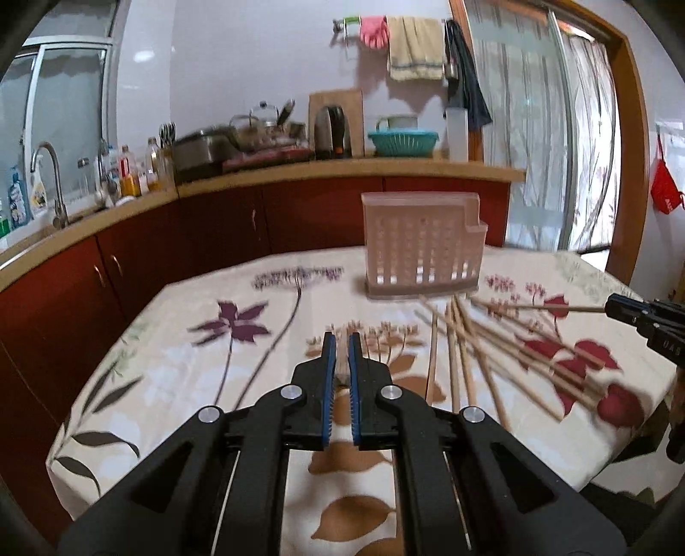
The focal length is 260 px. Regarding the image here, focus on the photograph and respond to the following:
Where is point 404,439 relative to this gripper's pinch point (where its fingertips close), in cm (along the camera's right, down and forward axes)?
(1.6, 0.6, -7.5)

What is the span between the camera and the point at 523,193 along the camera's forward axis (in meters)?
1.226

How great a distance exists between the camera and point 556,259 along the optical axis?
1.538ft

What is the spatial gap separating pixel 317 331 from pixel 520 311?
0.295 meters

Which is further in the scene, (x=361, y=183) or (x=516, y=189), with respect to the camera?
(x=516, y=189)

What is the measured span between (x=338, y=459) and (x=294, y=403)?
0.145m

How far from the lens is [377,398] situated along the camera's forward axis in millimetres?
74

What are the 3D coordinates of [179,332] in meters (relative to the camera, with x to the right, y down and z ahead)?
(-0.243, 0.084, 0.333)

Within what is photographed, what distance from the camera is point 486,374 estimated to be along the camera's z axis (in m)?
0.231

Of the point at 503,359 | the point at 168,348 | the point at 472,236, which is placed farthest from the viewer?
the point at 472,236

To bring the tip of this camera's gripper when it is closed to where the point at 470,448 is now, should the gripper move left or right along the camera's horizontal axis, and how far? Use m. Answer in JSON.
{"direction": "right", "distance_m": 0.032}

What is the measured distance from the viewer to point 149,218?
67.1 cm

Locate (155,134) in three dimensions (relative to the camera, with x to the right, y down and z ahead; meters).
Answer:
(-1.114, -0.843, 1.112)

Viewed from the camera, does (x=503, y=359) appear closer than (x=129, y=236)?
Yes

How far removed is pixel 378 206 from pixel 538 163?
147.4 centimetres

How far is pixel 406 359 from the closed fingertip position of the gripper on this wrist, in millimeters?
166

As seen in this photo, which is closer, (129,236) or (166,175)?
(129,236)

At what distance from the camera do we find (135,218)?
2.002 ft

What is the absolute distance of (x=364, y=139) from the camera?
3.528 ft

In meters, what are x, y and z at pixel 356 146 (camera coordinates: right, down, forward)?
(0.065, -0.576, 1.074)

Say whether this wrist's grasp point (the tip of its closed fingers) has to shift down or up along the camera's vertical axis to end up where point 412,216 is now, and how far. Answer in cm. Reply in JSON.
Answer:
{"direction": "up", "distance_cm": 11.1}

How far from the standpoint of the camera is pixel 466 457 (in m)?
0.050

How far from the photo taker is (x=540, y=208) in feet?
4.014

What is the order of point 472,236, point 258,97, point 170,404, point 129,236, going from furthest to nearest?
point 258,97 → point 129,236 → point 472,236 → point 170,404

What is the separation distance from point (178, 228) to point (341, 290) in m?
0.735

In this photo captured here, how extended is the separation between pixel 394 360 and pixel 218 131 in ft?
3.613

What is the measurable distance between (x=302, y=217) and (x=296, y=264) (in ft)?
0.894
